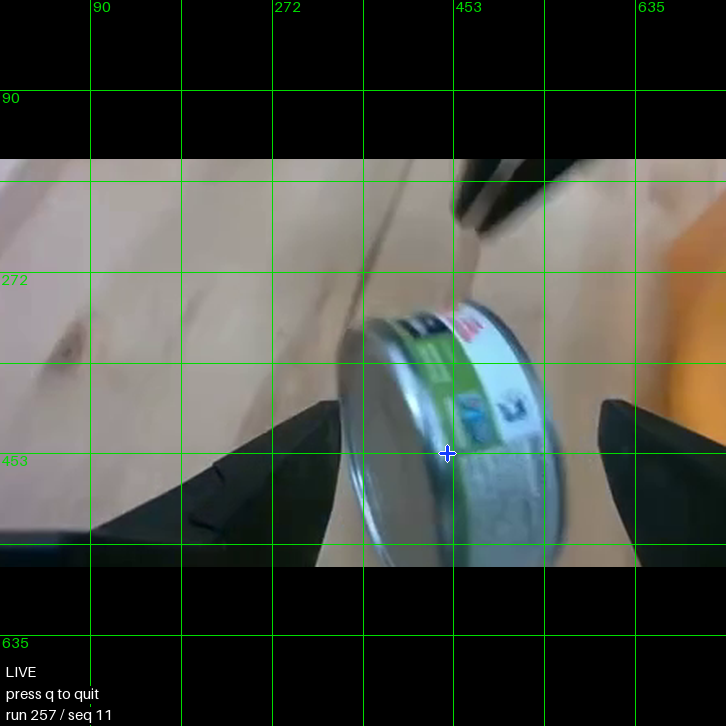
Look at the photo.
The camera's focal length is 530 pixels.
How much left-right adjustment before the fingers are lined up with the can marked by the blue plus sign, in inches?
0.2 to the left
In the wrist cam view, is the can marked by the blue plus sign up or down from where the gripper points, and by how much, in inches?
0.4 down
